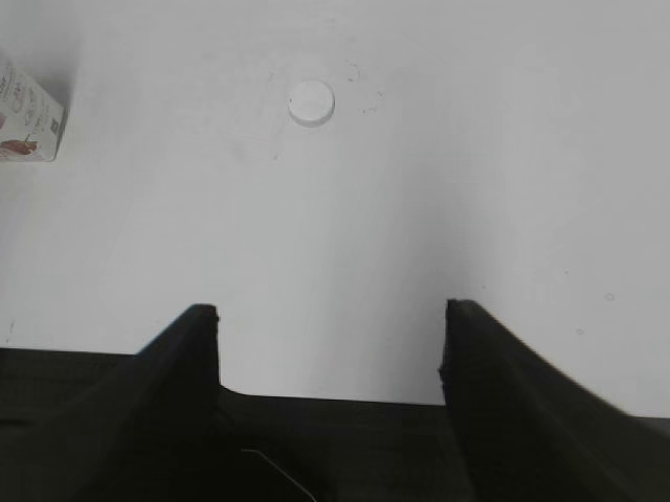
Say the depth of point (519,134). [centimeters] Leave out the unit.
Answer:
42.9
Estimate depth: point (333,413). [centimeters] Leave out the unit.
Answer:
41.7
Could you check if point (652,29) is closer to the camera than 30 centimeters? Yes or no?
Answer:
no
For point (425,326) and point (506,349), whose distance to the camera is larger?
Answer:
point (425,326)
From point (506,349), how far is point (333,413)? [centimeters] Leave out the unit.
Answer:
34.8
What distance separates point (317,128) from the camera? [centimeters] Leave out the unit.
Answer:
43.6
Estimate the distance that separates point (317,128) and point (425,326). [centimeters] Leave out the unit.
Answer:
18.7
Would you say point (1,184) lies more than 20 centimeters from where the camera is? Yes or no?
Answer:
yes
